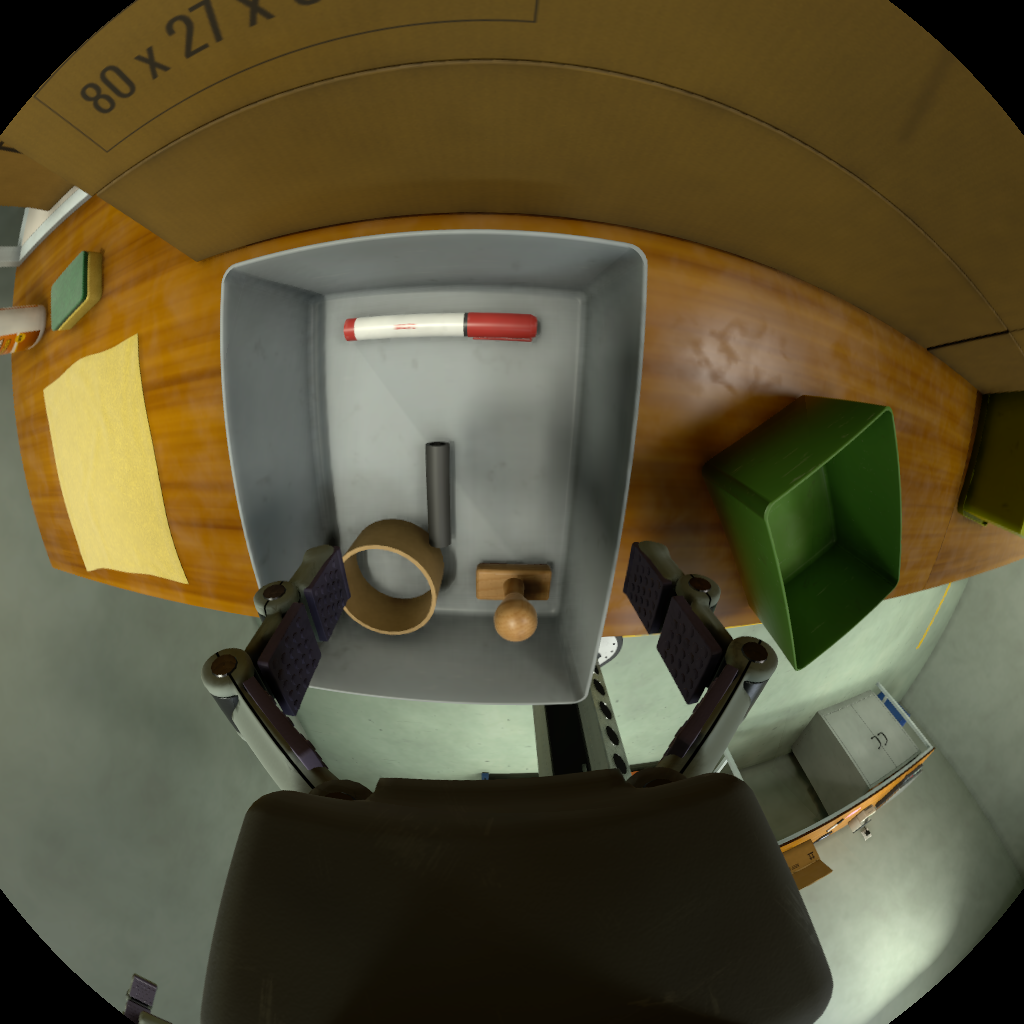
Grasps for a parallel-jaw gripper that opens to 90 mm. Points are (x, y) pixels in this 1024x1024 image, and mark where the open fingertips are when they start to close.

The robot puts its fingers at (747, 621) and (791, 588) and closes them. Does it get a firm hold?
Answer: Yes

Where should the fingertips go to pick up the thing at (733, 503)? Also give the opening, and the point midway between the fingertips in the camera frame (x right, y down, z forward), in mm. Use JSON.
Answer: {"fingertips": [[737, 589], [786, 559]], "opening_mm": 51, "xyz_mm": [197, 49, 254]}

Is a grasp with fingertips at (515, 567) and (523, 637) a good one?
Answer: Yes

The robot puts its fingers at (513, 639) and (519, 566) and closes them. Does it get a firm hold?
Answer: Yes

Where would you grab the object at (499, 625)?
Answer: [[484, 609], [544, 603]]

